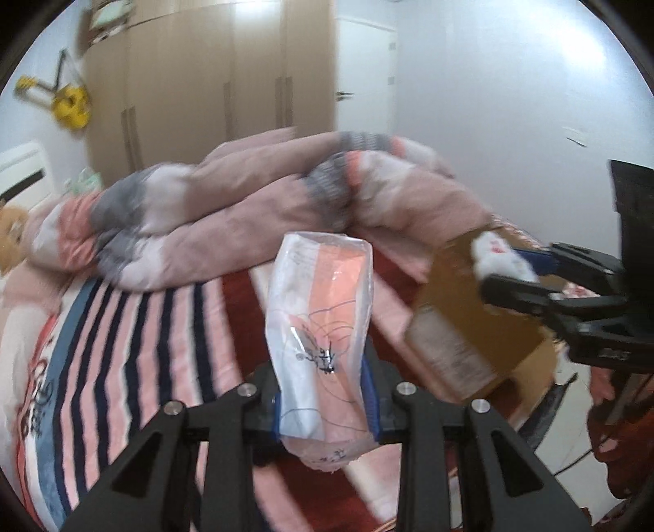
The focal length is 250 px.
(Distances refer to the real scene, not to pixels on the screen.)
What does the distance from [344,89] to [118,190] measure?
2.60 m

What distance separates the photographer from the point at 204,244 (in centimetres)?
49.2

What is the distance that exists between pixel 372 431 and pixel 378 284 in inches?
15.81

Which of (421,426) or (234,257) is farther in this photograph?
(234,257)

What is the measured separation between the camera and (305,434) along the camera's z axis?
0.242 ft

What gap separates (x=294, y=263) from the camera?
12.5 centimetres

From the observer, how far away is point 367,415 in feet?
0.27

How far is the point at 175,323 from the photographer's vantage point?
15.62 inches

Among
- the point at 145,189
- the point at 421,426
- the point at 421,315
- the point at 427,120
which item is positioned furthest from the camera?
the point at 427,120

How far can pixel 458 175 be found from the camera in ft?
6.88

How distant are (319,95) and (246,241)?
1917mm

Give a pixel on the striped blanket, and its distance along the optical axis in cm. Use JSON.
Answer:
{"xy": [123, 339], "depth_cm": 35.6}

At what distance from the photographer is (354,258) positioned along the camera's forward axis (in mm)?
134

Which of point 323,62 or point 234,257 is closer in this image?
point 234,257

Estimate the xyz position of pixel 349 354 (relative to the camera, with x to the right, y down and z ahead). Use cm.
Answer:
(1.0, 3.2, 10.1)

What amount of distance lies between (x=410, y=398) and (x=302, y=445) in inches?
1.70

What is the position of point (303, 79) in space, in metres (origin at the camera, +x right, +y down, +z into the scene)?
(-0.186, -1.629, 1.590)

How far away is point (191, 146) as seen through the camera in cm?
157.4

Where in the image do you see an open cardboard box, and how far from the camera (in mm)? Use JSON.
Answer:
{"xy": [462, 310], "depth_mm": 234}
